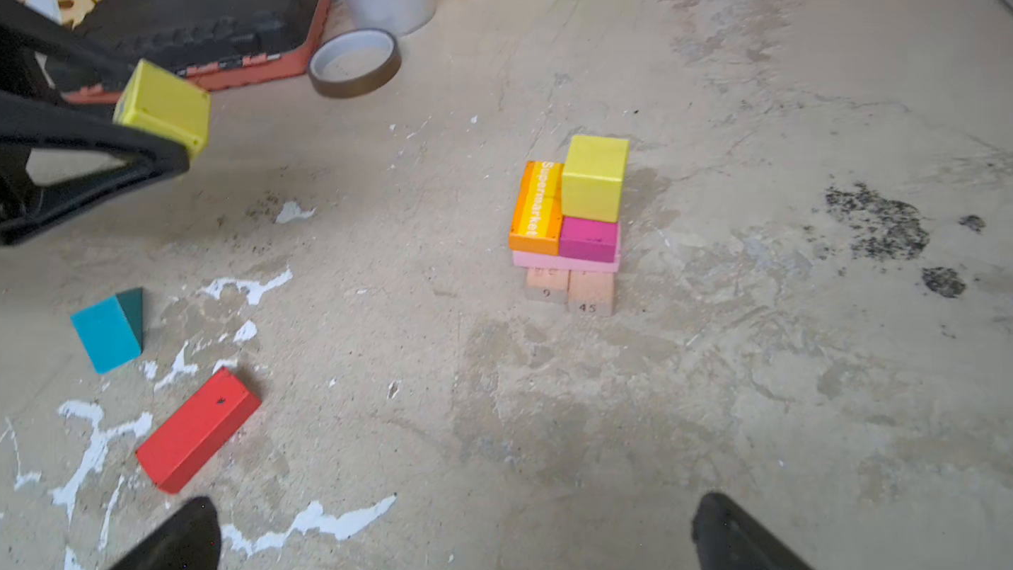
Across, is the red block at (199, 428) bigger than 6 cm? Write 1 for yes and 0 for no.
0
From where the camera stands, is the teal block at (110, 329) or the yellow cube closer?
Going with the yellow cube.
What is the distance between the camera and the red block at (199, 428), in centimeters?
The depth is 25.9 cm.
